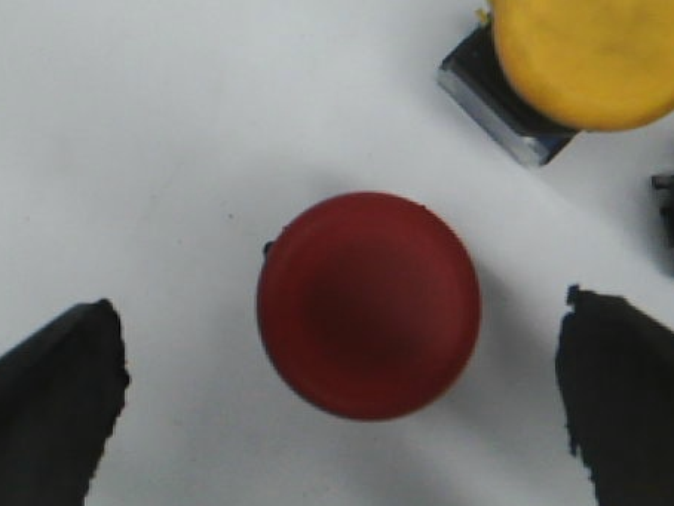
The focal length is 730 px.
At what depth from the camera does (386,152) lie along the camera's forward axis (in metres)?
0.20

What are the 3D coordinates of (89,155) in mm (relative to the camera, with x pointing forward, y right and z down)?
(199, -67, -27)

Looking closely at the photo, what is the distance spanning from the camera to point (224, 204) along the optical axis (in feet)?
0.65

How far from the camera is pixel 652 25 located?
0.12 meters

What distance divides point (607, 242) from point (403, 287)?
9.7cm

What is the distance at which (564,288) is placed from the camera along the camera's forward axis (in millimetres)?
199

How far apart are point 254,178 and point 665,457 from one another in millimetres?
133

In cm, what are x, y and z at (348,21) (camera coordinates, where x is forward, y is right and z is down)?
(19.6, 0.3, -6.4)

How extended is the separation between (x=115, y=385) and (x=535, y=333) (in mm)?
123

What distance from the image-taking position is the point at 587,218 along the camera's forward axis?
0.651 feet

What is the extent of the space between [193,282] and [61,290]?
3.6cm

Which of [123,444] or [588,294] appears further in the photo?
[123,444]

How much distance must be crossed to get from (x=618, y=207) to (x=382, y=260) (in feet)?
0.33

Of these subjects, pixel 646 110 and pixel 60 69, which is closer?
pixel 646 110

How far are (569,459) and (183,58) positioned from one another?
149 mm

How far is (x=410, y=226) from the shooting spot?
125 millimetres

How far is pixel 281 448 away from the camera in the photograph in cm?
20.2

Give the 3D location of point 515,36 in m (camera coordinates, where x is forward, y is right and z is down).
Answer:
(0.123, 0.031, -0.037)

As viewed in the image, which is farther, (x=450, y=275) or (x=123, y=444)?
(x=123, y=444)

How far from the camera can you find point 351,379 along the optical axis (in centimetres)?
12.5

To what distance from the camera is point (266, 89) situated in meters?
0.20
